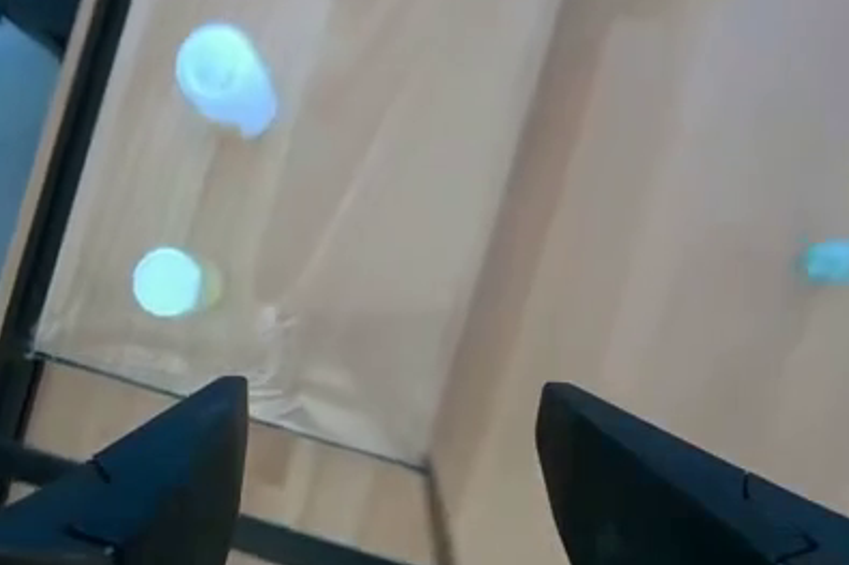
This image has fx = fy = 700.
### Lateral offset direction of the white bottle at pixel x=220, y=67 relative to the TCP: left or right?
Left.

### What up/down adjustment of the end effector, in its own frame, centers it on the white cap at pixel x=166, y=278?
Down by 3.2 cm.

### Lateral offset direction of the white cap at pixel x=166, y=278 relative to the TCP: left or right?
Left.

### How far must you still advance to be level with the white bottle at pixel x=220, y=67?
19.0 cm.

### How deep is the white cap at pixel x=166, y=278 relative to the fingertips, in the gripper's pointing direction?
16.0 cm.

